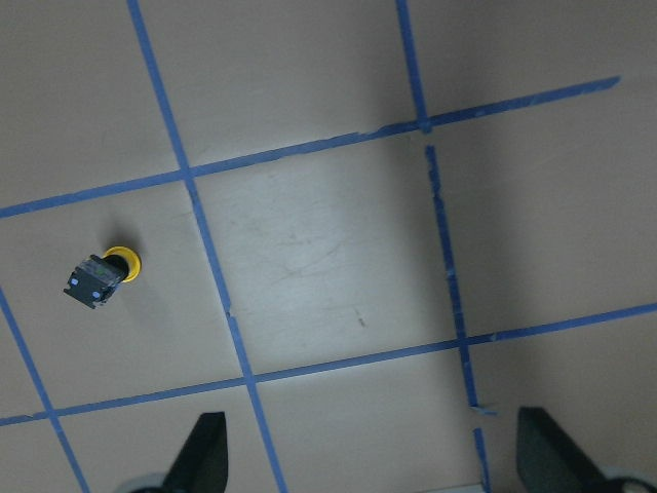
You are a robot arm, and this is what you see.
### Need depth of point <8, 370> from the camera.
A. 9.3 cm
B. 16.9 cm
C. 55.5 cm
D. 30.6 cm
C.

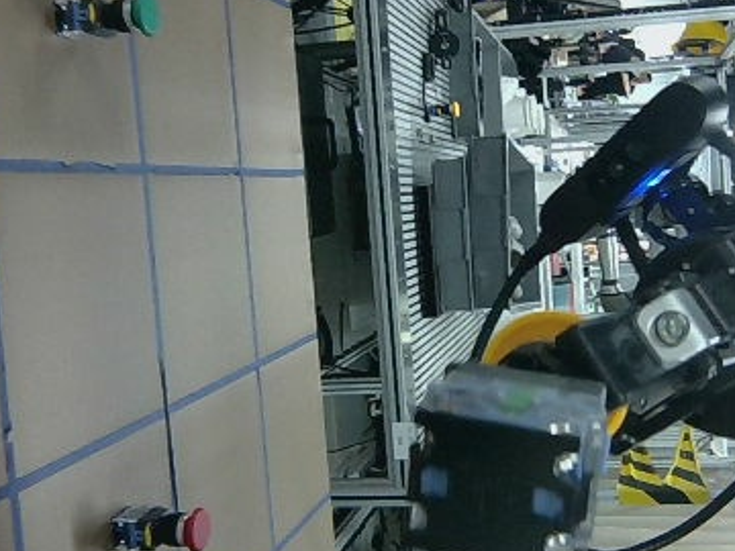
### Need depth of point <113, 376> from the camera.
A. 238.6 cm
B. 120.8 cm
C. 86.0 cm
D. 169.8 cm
C.

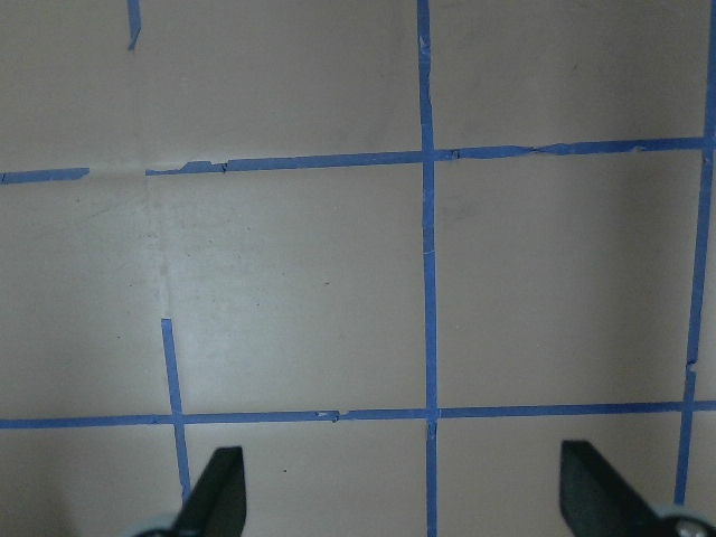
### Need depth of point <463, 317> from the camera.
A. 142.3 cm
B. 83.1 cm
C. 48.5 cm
C.

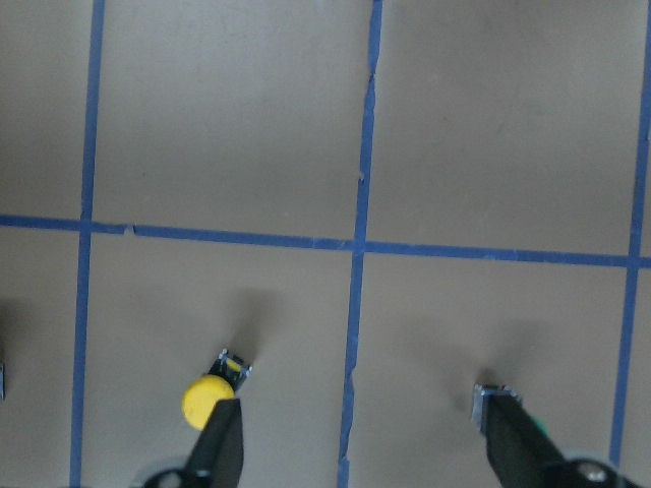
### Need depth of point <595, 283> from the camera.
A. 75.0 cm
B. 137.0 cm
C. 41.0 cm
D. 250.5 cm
C.

